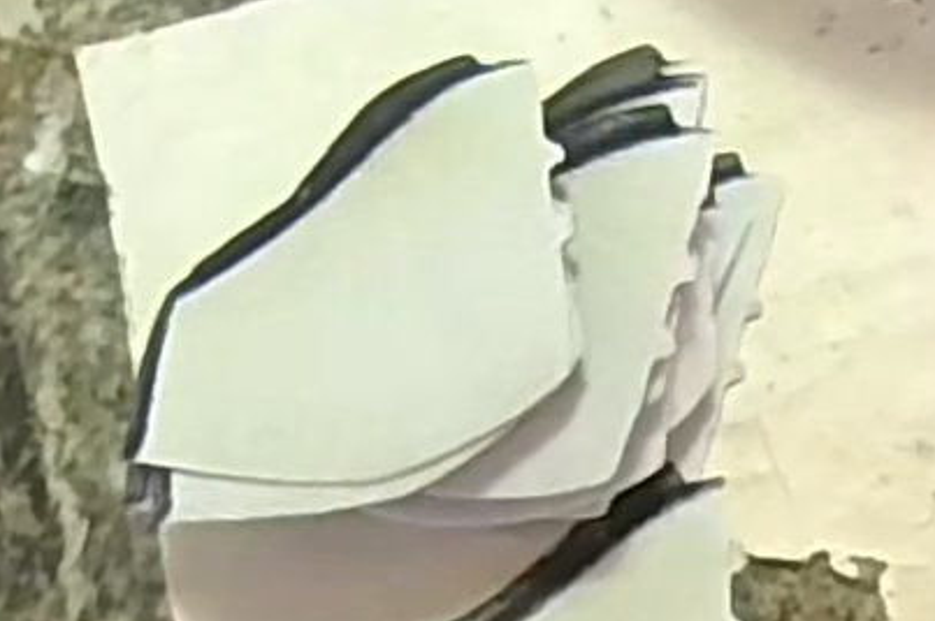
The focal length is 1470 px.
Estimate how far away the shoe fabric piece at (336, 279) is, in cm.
24.8
